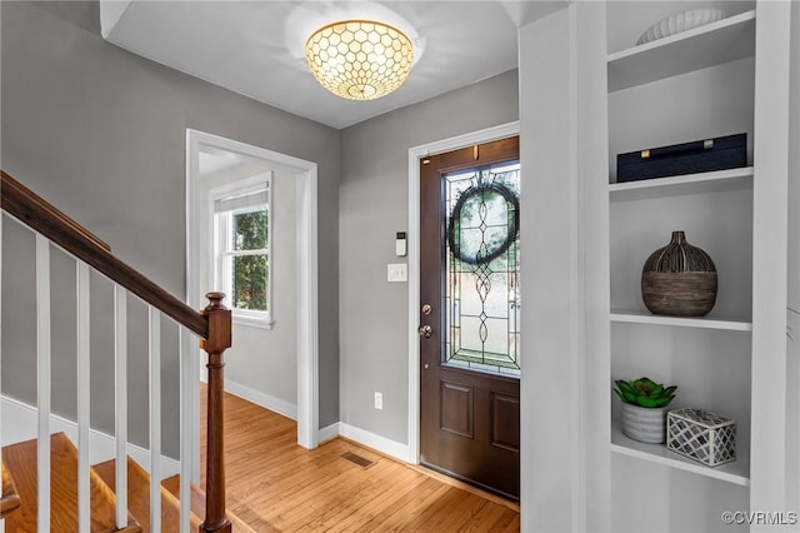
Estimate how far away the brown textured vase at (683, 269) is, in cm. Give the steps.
Opposite edges: (679, 230), (679, 317)
Actual span ≈ 26.3 cm
Span in pixels = 317 - 230 = 87 px
Focal length ≈ 390 px
Depth = focal length · actual span / span in pixels = 390 · 26.3 / 87 = 117.9 cm
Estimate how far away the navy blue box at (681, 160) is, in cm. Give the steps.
Opposite edges: (616, 167), (747, 150)
Actual span ≈ 39.9 cm
Span in pixels = √((747 - 616)² + (167 - 150)²) = 132 px
Depth = focal length · actual span / span in pixels = 390 · 39.9 / 132 = 117.9 cm
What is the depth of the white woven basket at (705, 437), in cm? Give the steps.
Opposite edges: (665, 437), (736, 437)
Actual span ≈ 21.1 cm
Span in pixels = 736 - 665 = 71 px
Depth = focal length · actual span / span in pixels = 390 · 21.1 / 71 = 115.9 cm
